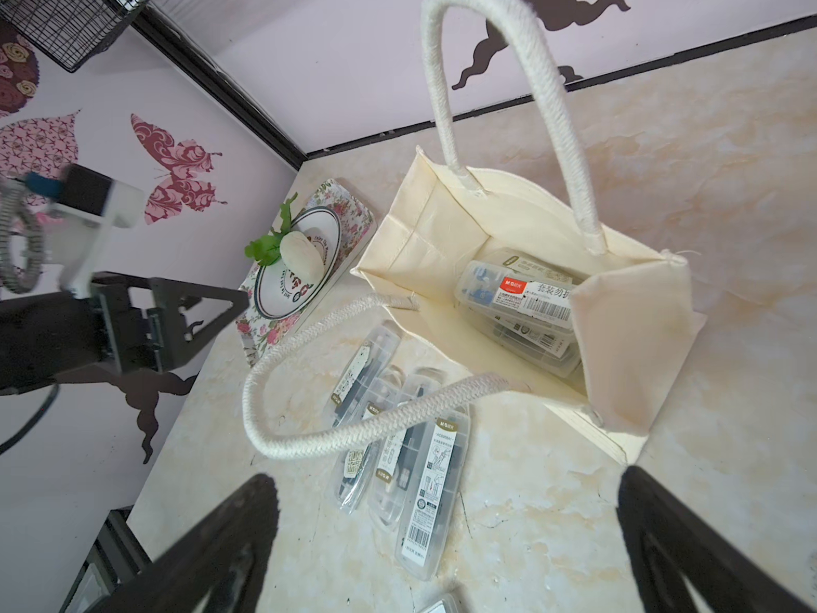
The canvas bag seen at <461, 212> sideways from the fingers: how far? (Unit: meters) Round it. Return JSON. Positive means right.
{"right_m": 0.01}
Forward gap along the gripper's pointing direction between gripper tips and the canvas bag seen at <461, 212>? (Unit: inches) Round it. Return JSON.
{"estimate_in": 11}
